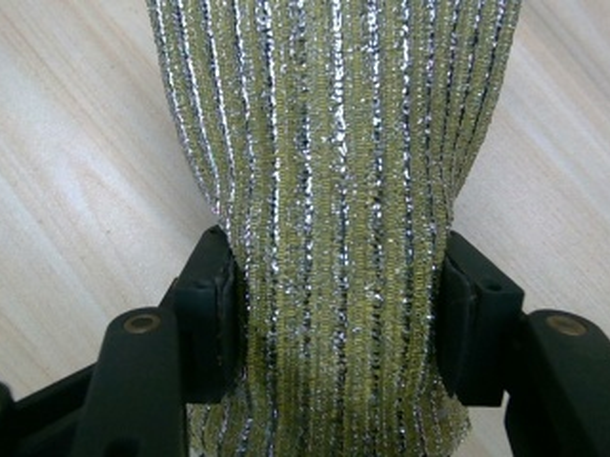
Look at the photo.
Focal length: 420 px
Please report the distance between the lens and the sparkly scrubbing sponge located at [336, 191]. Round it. I'd say 3 in.
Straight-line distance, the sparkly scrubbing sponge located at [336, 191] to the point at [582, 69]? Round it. It's about 5 in.
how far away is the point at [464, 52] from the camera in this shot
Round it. About 3 in.
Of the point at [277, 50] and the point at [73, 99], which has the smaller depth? The point at [277, 50], I think.
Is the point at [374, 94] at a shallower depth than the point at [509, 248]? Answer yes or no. yes
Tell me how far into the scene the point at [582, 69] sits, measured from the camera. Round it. The depth is 6 in.
